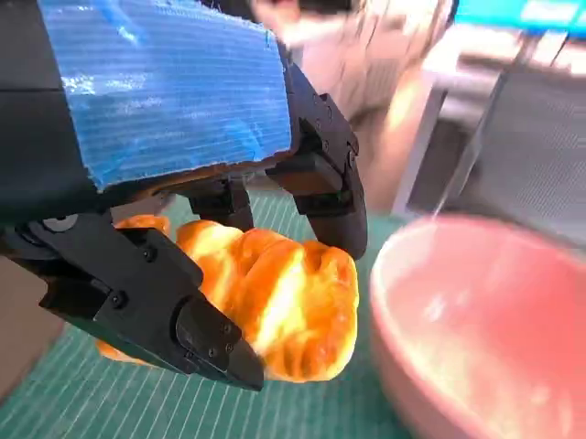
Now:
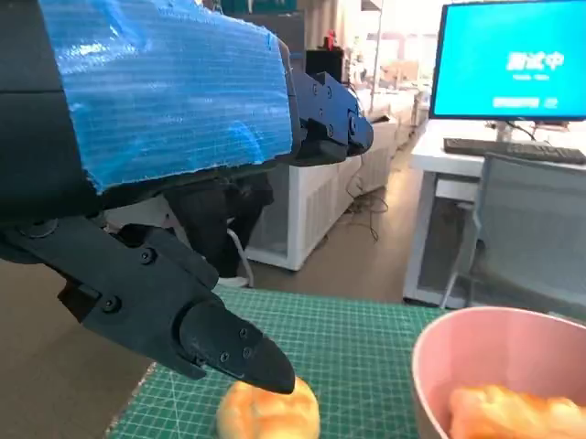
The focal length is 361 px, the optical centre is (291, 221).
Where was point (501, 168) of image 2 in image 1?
[514, 88]
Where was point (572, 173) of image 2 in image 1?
out of view
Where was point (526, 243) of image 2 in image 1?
[523, 172]
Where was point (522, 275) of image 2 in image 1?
[511, 204]
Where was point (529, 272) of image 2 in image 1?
[519, 201]
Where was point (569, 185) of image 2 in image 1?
[581, 113]
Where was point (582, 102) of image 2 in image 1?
out of view
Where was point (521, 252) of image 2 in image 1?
[515, 181]
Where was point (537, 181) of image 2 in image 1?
[549, 106]
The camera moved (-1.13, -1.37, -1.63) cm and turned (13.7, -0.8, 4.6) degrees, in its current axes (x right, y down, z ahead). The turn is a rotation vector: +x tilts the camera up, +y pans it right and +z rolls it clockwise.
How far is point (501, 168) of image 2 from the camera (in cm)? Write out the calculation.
In image 1: (514, 88)
Lens distortion: small
Without the rotation = (514, 88) rotated by (-13.7, 0.8, -4.6) degrees = (500, 163)
Parallax in y = 163 − 168 = -5 px, too small to triangulate
Depth by eye ≈ 89.7 cm
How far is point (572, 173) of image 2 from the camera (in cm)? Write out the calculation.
In image 1: out of view, so can't triangulate
Depth by eye ≈ 83.6 cm
